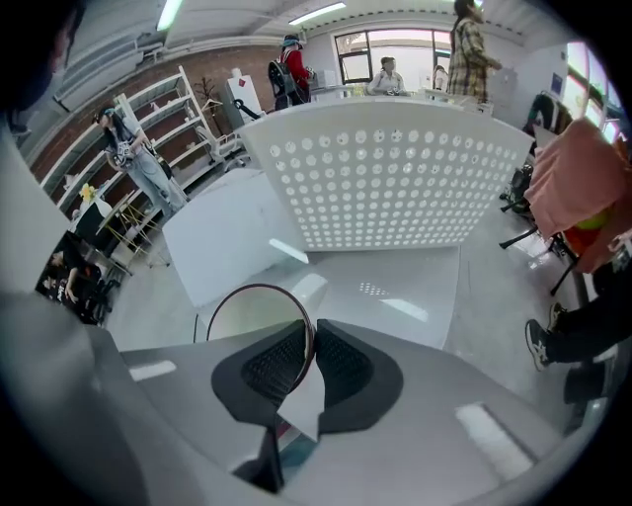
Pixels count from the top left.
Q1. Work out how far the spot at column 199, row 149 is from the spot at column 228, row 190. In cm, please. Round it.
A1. 319 cm

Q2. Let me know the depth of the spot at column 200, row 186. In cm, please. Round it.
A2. Maybe 214 cm.

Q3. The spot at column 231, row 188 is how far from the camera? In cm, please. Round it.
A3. The camera is 59 cm from the spot at column 231, row 188.

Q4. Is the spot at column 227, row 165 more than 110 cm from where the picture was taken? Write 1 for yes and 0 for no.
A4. 1

